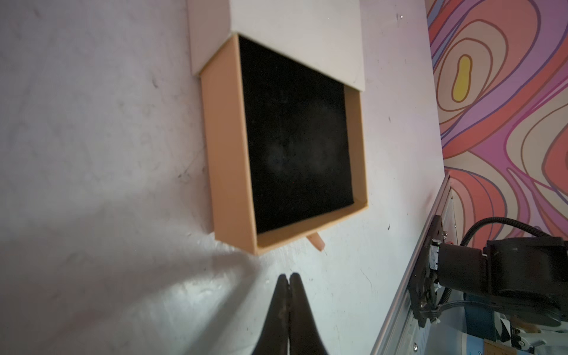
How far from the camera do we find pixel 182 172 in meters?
0.081

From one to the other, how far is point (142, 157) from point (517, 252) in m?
0.397

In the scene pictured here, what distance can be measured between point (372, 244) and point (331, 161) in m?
0.127

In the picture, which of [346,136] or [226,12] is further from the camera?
[346,136]

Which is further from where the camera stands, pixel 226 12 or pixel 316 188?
pixel 316 188

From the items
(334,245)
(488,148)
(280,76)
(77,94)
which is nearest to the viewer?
(77,94)

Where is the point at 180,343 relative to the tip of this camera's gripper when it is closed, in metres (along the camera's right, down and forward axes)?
(-0.042, 0.012, -0.017)

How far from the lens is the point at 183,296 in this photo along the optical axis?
8.0 centimetres

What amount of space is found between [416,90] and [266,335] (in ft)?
1.316

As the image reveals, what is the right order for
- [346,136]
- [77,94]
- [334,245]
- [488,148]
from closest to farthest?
[77,94] < [346,136] < [334,245] < [488,148]

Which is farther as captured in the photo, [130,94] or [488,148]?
[488,148]

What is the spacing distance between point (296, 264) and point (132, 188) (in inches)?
3.72

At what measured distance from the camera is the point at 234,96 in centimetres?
6.7

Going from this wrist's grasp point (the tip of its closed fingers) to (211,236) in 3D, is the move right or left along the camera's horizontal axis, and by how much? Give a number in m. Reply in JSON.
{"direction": "left", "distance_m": 0.033}

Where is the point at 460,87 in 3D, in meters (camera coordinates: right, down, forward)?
(0.409, -0.191, 0.465)

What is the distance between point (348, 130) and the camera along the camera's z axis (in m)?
0.123

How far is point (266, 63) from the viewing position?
0.082 meters

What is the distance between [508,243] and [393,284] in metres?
0.172

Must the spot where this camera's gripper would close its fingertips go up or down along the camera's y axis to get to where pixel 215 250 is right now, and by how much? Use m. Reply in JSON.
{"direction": "up", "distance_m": 0.018}

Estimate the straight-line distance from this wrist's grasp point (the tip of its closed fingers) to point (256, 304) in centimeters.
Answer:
2.1

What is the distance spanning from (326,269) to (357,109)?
0.105 m

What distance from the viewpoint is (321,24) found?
0.092m

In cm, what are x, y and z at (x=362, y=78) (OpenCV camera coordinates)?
(4.5, -5.3, 11.7)

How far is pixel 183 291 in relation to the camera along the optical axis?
8.0 centimetres

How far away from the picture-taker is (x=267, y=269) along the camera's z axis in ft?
0.357

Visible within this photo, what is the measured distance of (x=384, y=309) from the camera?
0.690ft

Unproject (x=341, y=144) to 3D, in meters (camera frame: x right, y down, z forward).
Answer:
(0.034, -0.017, 0.119)
